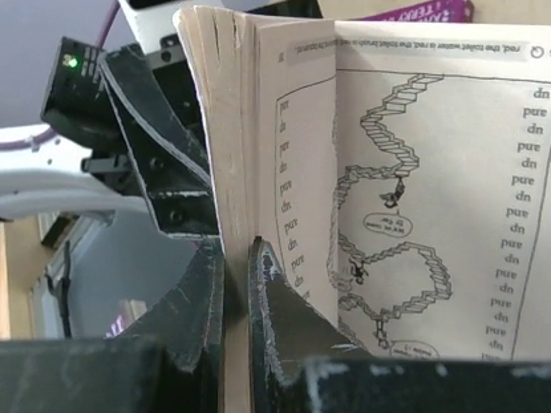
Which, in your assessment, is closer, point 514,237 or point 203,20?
point 203,20

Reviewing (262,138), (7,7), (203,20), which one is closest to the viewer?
(203,20)

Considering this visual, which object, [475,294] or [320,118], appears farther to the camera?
[475,294]

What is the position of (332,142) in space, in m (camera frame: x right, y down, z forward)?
(0.023, -0.026, 0.216)

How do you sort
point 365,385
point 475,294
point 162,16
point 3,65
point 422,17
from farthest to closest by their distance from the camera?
point 3,65 > point 422,17 > point 162,16 > point 475,294 > point 365,385

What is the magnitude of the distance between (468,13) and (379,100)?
0.301 m

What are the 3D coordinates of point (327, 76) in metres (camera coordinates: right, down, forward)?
(0.020, -0.051, 0.204)

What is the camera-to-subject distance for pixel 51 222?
1138 millimetres

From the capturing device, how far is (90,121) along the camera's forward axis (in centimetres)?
34.1

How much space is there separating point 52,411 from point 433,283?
0.224 m

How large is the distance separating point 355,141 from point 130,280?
594 mm

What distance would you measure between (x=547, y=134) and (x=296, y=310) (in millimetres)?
149

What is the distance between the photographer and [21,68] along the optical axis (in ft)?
2.227

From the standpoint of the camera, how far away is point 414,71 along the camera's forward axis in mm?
208

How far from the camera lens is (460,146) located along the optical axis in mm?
210

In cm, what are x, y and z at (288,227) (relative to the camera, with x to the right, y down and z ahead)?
(0.4, 0.7, 18.4)

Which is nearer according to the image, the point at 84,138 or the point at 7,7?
the point at 84,138

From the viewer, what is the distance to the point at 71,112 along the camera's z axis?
1.085 ft

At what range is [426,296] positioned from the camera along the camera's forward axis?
0.789 feet

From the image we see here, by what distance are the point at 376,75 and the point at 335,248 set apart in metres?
0.075

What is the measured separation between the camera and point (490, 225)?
0.217 meters

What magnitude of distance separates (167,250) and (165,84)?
450 millimetres

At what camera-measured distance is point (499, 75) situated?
0.195m
